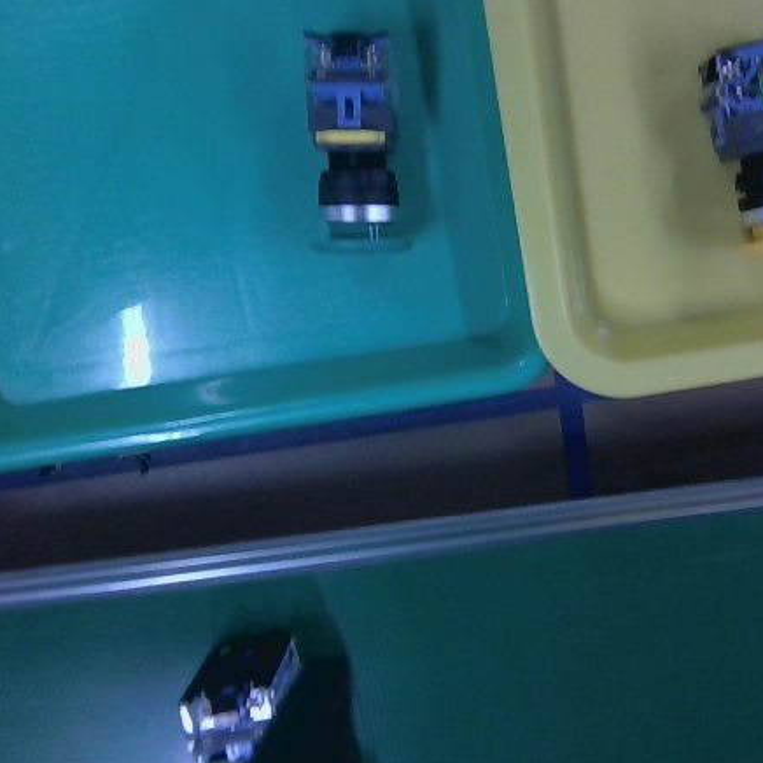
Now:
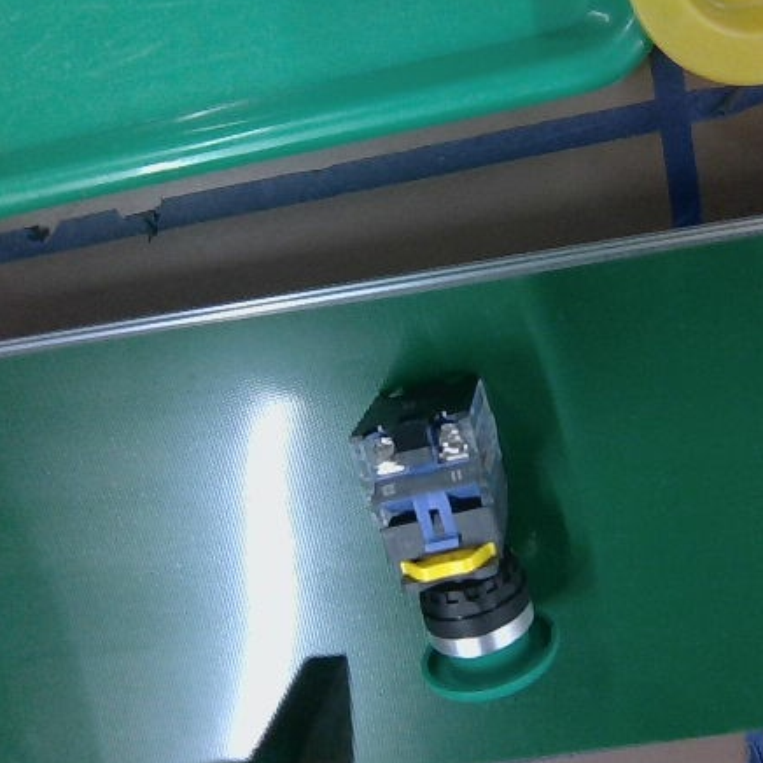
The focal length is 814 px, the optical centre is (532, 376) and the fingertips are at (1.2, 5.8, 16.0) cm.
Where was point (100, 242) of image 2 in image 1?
[99, 475]
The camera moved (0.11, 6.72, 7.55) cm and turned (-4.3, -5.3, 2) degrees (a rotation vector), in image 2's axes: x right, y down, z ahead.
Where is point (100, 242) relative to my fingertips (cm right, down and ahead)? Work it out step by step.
Same point in image 1: (99, 475)
Lens distortion: small
Corrected for the turn = (99, 475) rotated by (4.3, 5.3, -2) degrees = (196, 424)
Parallax in y = 424 − 242 = 182 px
Pixels from centre = 424 − 376 = 48 px
Depth = (focal length × move down − pixels from centre × move ahead) ÷ parallax = (814 × 6.72 − 48 × 7.55) ÷ 182 = (5470.08 − 362.4) ÷ 182 = 5107.68 ÷ 182 = 28.1 cm
Right of the camera = (x − centre x) × depth ÷ focal length = (100 − 532) × 28.1 ÷ 814 = -14.9 cm
Down from the camera = (y − centre y) × depth ÷ focal length = (242 − 376) × 28.1 ÷ 814 = -4.6 cm
Offset = (right, down, depth) − fingertips = (-14.9, -4.6, 28.1) − (1.2, 5.8, 16.0) = (-16.1, -10.4, 12.1) cm
Between the fingers? no
